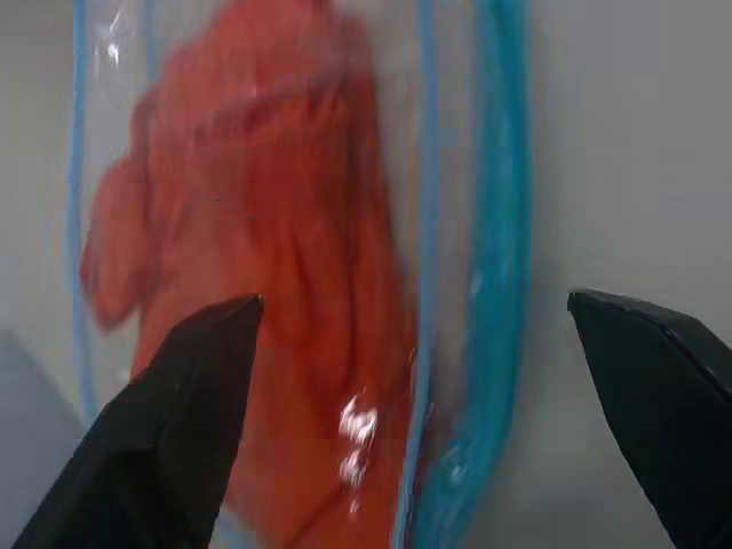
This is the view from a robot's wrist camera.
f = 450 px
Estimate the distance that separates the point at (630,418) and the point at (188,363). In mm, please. Just about 77 millimetres.
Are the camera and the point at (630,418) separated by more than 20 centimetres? No.
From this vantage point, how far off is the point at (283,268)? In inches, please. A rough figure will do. Somewhere near 5 inches.
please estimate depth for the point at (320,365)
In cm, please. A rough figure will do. Looks like 12 centimetres.
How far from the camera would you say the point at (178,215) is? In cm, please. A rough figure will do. 15 centimetres or so.
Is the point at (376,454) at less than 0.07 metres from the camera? No.
